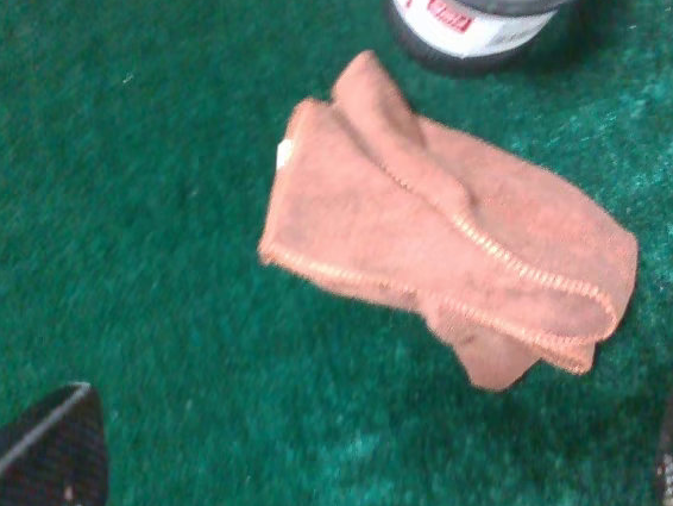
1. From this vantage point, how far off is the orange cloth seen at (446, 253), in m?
0.307 meters
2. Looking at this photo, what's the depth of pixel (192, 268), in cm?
33.4 centimeters
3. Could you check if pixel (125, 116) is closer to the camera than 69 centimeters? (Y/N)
Y
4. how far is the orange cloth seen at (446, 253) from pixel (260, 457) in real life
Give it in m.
0.124 meters
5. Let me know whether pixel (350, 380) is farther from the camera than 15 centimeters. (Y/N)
Y
